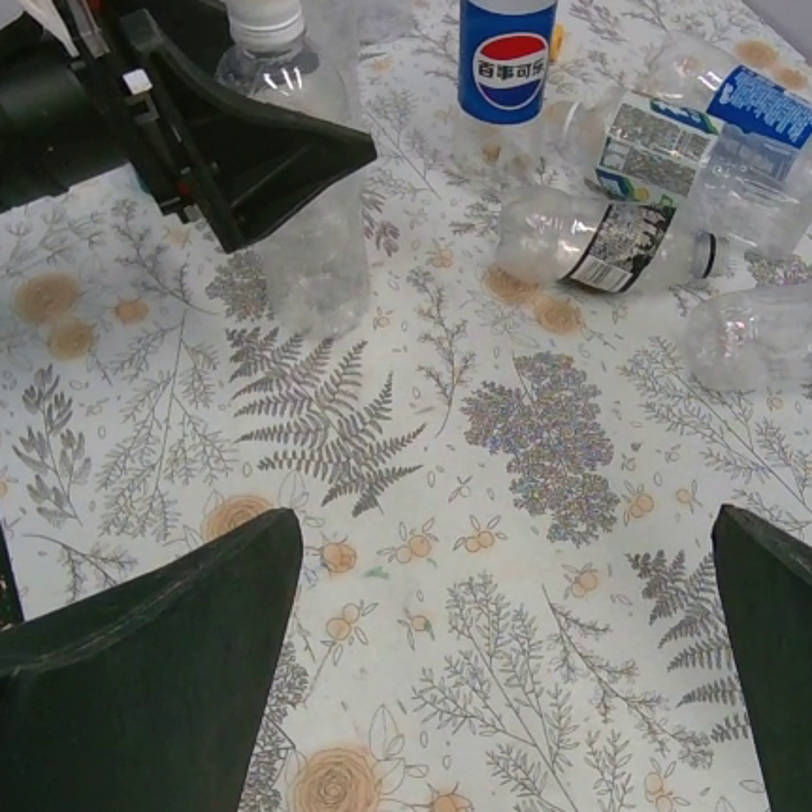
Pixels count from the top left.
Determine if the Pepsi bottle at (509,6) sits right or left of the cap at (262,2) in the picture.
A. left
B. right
B

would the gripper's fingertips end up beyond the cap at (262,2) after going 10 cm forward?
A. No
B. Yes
A

